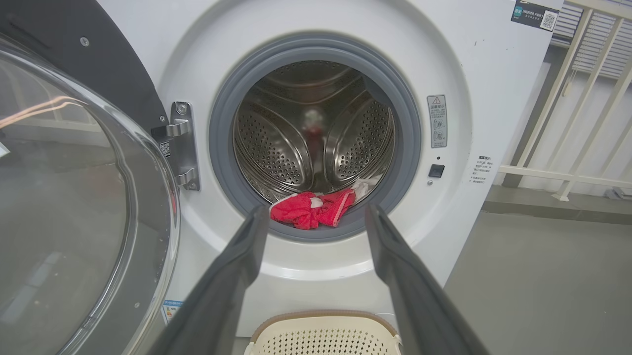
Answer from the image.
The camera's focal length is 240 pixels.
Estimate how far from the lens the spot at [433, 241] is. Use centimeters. The spot at [433, 241] lies at roughly 43.2cm from the camera.
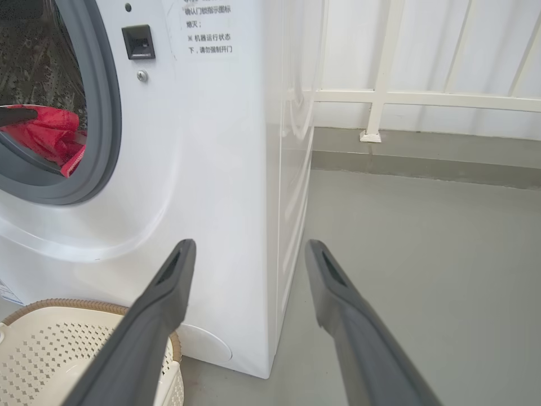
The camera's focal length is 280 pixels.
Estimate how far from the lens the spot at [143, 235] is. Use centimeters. The spot at [143, 235] lies at roughly 28.6cm from the camera.
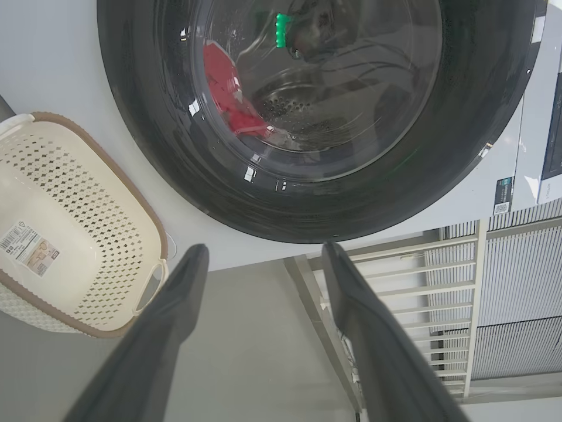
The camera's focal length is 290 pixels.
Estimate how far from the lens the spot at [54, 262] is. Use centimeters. The spot at [54, 262] lies at roughly 43.5cm from the camera.
